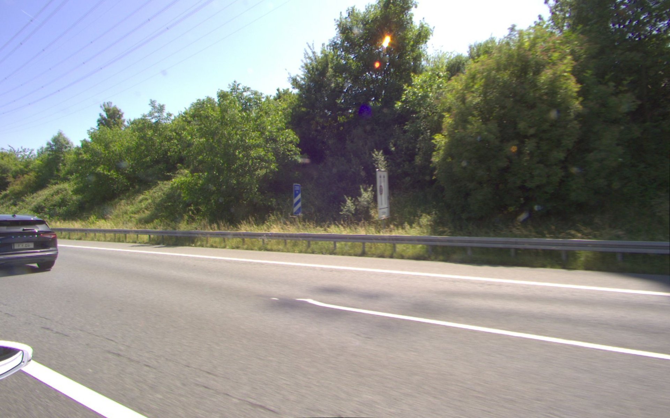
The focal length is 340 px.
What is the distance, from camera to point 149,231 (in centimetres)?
2105

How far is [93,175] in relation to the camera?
3436cm

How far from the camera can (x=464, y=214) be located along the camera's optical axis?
1553cm

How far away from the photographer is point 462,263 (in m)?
11.0

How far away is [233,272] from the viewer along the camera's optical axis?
923 centimetres

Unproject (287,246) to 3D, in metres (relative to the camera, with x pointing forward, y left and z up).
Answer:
(15.55, 2.17, -1.34)

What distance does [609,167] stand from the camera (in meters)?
12.2

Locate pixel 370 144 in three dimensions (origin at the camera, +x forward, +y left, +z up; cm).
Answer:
(2012, -208, 403)

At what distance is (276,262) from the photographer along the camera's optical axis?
11360mm

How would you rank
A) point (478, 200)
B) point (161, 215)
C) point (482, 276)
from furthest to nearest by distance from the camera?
1. point (161, 215)
2. point (478, 200)
3. point (482, 276)

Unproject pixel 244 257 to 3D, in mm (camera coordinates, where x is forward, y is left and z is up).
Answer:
(12612, 3331, -1505)

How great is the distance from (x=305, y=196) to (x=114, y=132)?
25.3 metres

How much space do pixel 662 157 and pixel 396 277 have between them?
43.7ft

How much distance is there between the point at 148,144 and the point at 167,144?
1.91 metres

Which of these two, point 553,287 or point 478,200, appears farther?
point 478,200

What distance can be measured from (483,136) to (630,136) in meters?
5.42

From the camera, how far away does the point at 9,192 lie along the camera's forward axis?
5012 centimetres

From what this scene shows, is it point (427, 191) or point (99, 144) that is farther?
point (99, 144)

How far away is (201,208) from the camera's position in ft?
82.0

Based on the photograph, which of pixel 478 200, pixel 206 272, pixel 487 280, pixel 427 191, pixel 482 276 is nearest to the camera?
pixel 487 280

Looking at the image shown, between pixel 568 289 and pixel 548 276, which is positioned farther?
pixel 548 276

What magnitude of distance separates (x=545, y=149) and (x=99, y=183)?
37.6 m

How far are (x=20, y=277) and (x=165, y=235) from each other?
1247cm
